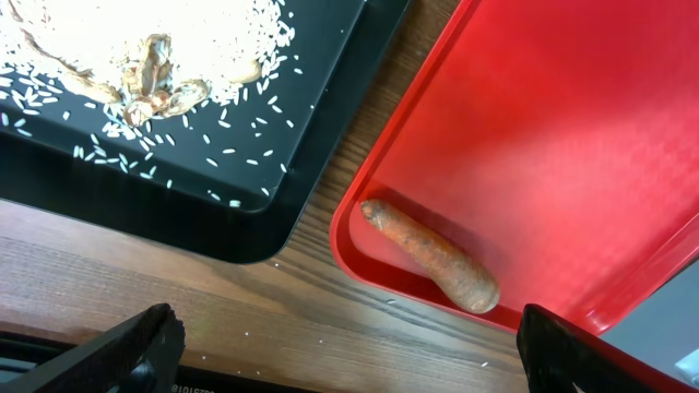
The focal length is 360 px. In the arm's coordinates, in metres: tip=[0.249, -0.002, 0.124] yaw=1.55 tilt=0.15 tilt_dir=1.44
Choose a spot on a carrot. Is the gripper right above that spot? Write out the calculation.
Carrot: at (466, 283)
Where the gripper would land: (319, 173)
Offset right in the picture ≈ 0.098 m
Offset up in the picture ≈ -0.089 m
Picture right, in the arm's axes = (cos(yaw), sin(yaw)) = (cos(1.55), sin(1.55)) = (0.021, 1.000)
Picture up, in the arm's axes = (-sin(yaw), cos(yaw)) = (-1.000, 0.021)
Move = offset right × picture right + offset up × picture up = 0.098 × (0.021, 1.000) + (-0.089) × (-1.000, 0.021) = (0.091, 0.096) m
New position = tip + move = (0.249, -0.002) + (0.091, 0.096) = (0.340, 0.094) m
Length of the move = √(0.091² + 0.096²) = 0.132 m
Lined up (within 0.02 m)? 0.132 ≥ 0.02, so no
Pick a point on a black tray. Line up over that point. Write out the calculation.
Black tray: at (85, 191)
Where the gripper would land: (319, 173)
Offset right in the picture ≈ -0.122 m
Offset up in the picture ≈ -0.009 m
Picture right, in the arm's axes = (cos(yaw), sin(yaw)) = (cos(1.55), sin(1.55)) = (0.021, 1.000)
Picture up, in the arm's axes = (-sin(yaw), cos(yaw)) = (-1.000, 0.021)
Move = offset right × picture right + offset up × picture up = -0.122 × (0.021, 1.000) + (-0.009) × (-1.000, 0.021) = (0.006, -0.122) m
New position = tip + move = (0.249, -0.002) + (0.006, -0.122) = (0.255, -0.124) m
Length of the move = √(0.006² + (-0.122)²) = 0.122 m
Already lined up (within 0.02 m)? 0.122 ≥ 0.02, so no
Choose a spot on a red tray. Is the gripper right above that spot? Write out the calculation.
Red tray: at (535, 154)
Where the gripper would land: (319, 173)
Offset right in the picture ≈ 0.148 m
Offset up in the picture ≈ -0.009 m (as if seen from straight overhead; perspective puts the point's pixel above the landing spot)
Picture right, in the arm's axes = (cos(yaw), sin(yaw)) = (cos(1.55), sin(1.55)) = (0.021, 1.000)
Picture up, in the arm's axes = (-sin(yaw), cos(yaw)) = (-1.000, 0.021)
Move = offset right × picture right + offset up × picture up = 0.148 × (0.021, 1.000) + (-0.009) × (-1.000, 0.021) = (0.012, 0.148) m
New position = tip + move = (0.249, -0.002) + (0.012, 0.148) = (0.261, 0.146) m
Length of the move = √(0.012² + 0.148²) = 0.148 m
Lined up (within 0.02 m)? 0.148 ≥ 0.02, so no
